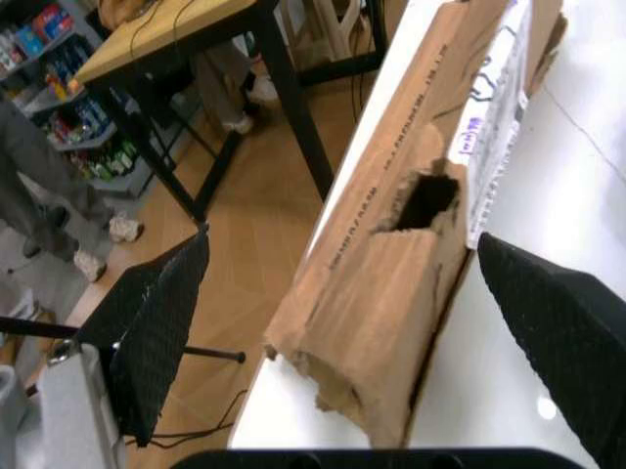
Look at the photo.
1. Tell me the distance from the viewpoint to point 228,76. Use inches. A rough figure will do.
65 inches
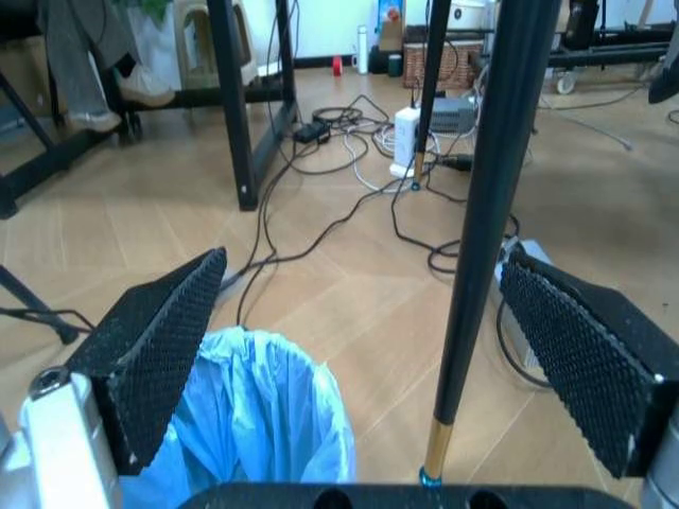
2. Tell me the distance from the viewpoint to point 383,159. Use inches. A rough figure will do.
50 inches
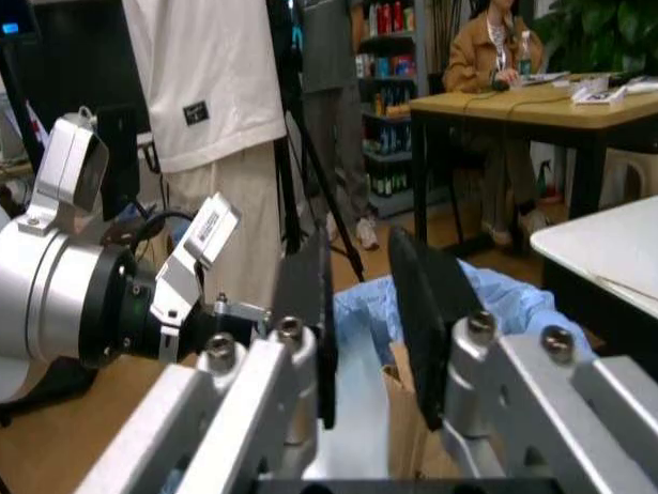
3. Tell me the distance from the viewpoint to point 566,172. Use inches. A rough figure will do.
97 inches
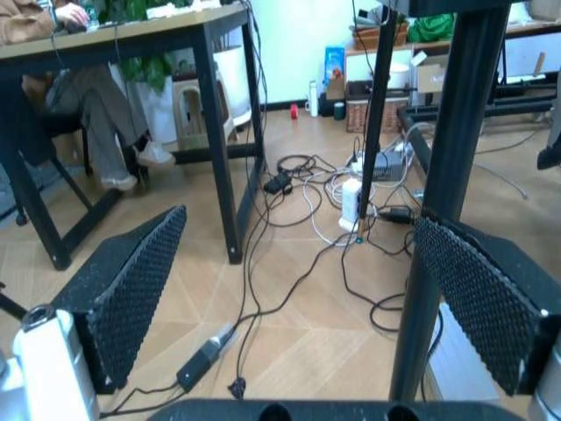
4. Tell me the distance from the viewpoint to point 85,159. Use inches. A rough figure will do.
81 inches
